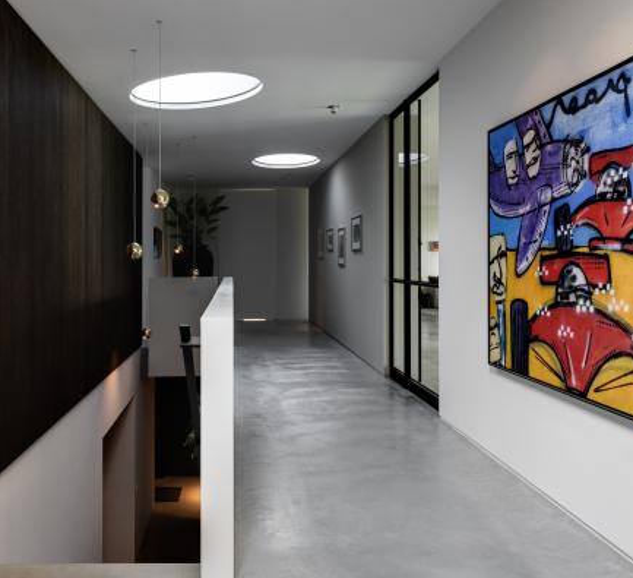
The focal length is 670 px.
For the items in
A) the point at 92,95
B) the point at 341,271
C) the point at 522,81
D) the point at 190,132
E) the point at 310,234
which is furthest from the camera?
the point at 310,234

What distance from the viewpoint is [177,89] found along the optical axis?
6.62 metres

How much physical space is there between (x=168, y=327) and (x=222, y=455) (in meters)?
6.82

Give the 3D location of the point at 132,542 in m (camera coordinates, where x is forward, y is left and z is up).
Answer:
(8.80, 2.47, -3.38)

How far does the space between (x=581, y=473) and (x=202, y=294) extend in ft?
20.9

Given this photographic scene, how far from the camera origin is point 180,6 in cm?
394

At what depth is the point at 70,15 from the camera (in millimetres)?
4030

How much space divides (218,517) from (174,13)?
3046 mm

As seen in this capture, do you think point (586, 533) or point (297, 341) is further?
point (297, 341)

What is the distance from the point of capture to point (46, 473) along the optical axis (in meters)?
4.60

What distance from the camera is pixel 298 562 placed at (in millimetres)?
2740

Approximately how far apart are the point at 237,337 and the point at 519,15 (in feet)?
25.3

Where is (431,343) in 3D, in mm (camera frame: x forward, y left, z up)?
(6295, -1038, -494)

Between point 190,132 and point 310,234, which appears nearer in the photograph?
point 190,132

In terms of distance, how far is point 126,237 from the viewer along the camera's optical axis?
8.06 meters

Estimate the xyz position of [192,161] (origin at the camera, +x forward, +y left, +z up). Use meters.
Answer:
(10.00, 1.90, 1.93)

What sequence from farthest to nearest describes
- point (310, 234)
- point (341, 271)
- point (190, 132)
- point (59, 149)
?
point (310, 234)
point (341, 271)
point (190, 132)
point (59, 149)

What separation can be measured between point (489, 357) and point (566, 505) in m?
1.08

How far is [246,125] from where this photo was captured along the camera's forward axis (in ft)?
24.2

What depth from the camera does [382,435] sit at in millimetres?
4772

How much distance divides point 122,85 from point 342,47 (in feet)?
6.76

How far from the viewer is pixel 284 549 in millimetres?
2858

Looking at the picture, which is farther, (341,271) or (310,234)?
(310,234)
